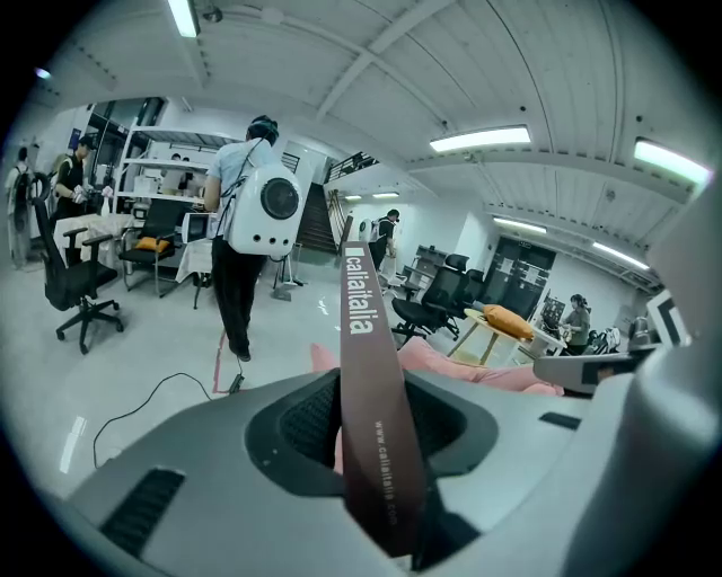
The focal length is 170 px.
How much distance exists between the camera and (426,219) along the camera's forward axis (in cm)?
408.0

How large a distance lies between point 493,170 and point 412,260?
8.851ft

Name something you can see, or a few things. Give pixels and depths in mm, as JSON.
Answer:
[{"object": "book", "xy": [362, 361], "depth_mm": 92}]

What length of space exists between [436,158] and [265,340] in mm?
3701

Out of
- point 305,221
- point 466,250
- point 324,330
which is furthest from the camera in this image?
point 305,221

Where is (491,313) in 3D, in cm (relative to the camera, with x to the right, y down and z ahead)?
(97.2, 19.3, 111.2)

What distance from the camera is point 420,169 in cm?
280.5

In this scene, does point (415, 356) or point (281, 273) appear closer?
point (415, 356)

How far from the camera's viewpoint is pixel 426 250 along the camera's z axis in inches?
156.12

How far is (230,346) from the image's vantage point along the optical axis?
3.378 ft

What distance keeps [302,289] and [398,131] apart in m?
2.97

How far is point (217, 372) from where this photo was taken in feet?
2.74

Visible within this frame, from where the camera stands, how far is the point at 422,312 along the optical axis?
177.5 cm

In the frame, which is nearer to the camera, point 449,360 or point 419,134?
point 449,360

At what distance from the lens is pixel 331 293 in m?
2.76

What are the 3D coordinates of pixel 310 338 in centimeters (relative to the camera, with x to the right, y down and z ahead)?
(-50.2, 48.1, 155.9)

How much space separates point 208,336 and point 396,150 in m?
3.93

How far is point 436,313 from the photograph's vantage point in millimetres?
1597
